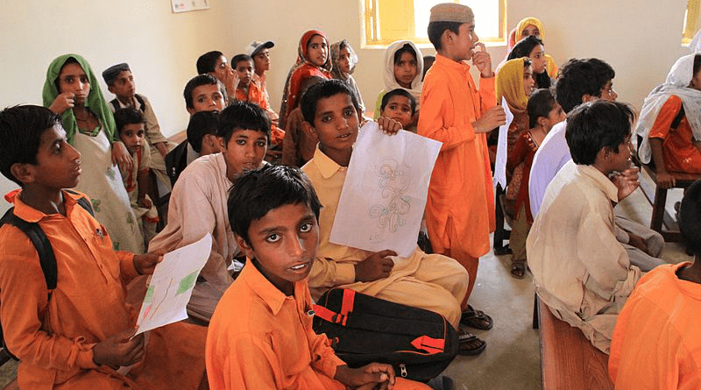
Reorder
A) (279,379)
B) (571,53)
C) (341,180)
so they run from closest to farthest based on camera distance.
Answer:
(279,379) < (341,180) < (571,53)

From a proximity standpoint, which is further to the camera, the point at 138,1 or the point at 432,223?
the point at 138,1

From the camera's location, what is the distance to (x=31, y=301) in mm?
1503

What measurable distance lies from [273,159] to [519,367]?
2.45 meters

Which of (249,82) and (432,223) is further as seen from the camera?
(249,82)

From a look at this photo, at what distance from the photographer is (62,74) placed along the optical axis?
3.01m

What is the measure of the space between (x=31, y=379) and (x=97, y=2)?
3755mm

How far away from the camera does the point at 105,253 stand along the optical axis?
5.87 ft

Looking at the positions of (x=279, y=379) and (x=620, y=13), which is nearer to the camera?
(x=279, y=379)

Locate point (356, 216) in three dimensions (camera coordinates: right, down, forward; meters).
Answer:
(0.02, 0.08, 2.09)

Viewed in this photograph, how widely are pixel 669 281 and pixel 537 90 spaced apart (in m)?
2.20

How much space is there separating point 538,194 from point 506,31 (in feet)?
12.9

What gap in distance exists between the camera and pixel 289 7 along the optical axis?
261 inches

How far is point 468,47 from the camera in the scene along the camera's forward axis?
2.38 metres

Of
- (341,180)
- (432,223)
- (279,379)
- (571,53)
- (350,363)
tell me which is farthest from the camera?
(571,53)

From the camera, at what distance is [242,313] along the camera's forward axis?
4.34 ft

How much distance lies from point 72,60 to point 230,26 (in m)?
3.97

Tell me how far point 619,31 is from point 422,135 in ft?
14.8

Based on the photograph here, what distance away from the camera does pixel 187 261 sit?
5.08ft

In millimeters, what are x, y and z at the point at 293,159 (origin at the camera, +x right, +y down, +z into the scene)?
(-398, -253, 3812)

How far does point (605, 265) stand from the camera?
69.9 inches

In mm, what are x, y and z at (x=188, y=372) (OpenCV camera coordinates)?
(-531, 582, 1779)

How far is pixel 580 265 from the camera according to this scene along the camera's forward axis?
1861 mm
